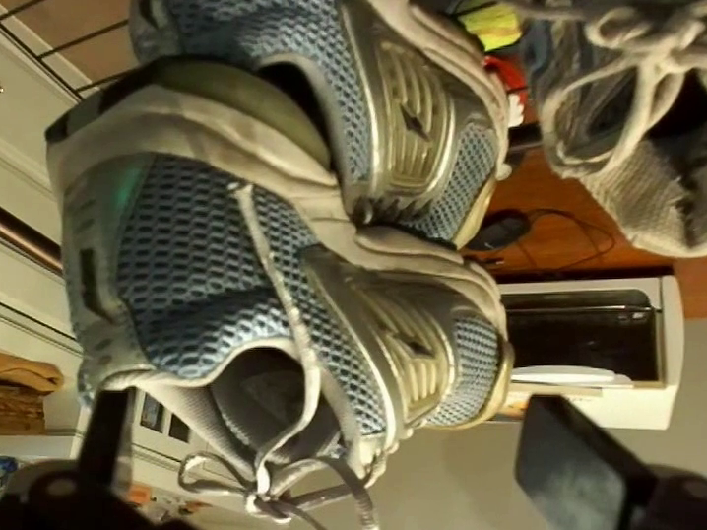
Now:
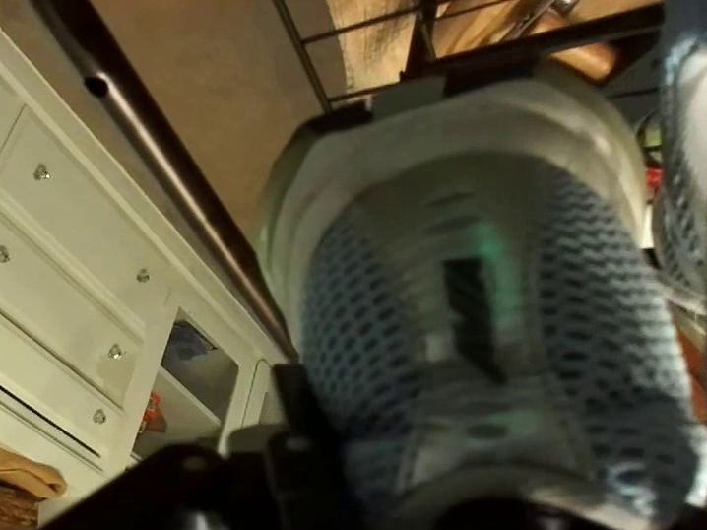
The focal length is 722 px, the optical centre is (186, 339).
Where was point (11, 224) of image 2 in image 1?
out of view
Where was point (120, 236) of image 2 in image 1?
hidden
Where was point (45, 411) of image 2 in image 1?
[34, 314]
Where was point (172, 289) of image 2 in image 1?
hidden
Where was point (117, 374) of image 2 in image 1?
hidden
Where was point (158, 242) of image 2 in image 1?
hidden
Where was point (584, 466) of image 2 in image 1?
on the gripper
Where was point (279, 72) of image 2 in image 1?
out of view
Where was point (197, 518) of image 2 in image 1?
on the gripper
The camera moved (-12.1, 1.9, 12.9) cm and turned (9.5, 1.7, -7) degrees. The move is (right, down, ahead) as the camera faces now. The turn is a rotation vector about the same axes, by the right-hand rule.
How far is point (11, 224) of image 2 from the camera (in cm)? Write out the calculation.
Match in image 1: out of view, so can't triangulate
Estimated depth ≈ 171.0 cm
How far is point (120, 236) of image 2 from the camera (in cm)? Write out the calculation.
Match in image 1: hidden, so can't triangulate
Estimated depth ≈ 202.6 cm
